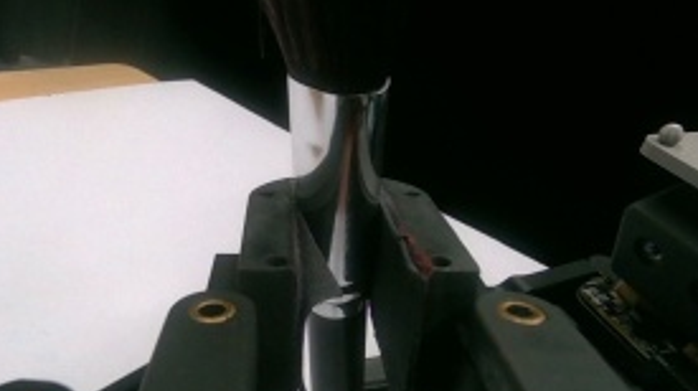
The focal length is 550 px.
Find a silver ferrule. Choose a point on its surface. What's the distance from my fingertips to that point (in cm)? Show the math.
Where the fingertips would meet: at (330, 233), depth ~ 11.2 cm
Silver ferrule: at (336, 120), depth ~ 8.3 cm
Forward = object depth - fingertip depth = 8.3 - 11.2 = -2.9 cm
Right of the fingertips ~ -0.2 cm
Down from the fingertips ~ -1.9 cm
Straight-line distance = sqrt(forward**2 + right**2 + down**2) = sqrt((-2.9)**2 + (-0.2)**2 + (-1.9)**2) = 3.5 cm
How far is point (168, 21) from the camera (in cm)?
149.1
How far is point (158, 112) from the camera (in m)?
0.53
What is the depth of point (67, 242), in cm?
31.7
